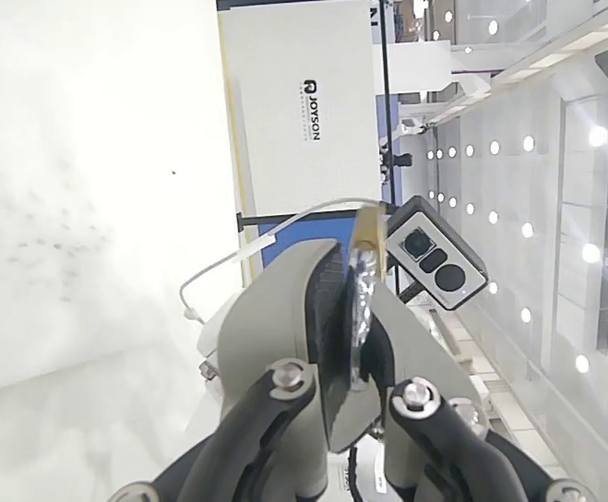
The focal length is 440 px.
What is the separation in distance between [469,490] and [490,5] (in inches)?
388.73

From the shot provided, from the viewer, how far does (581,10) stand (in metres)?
6.292

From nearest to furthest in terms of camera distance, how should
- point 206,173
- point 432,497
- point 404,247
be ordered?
point 432,497, point 404,247, point 206,173

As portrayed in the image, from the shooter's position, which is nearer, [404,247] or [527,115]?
[404,247]

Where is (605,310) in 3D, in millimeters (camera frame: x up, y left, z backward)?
(-918, -4780, -6365)

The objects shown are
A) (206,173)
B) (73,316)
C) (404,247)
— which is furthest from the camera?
(206,173)

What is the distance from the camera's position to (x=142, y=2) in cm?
43.4

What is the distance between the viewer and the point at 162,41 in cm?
47.8

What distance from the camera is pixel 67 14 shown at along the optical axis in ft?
1.041

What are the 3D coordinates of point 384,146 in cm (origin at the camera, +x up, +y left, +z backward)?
(72.0, -55.3, -306.0)

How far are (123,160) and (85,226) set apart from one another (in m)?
0.084

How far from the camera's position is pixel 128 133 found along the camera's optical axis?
399 millimetres

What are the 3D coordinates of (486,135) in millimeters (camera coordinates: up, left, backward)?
(2366, -3691, -8744)

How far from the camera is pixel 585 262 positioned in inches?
255.91

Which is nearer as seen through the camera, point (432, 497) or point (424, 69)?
point (432, 497)

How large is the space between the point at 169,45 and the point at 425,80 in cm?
822.3

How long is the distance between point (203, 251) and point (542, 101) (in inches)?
325.47

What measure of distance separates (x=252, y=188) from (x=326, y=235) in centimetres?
61.6

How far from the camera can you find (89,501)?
30.6 centimetres

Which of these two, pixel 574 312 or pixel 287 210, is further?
pixel 574 312

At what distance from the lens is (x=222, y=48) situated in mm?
3037

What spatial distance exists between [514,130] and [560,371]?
14.708 ft

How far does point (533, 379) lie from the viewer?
766.6cm
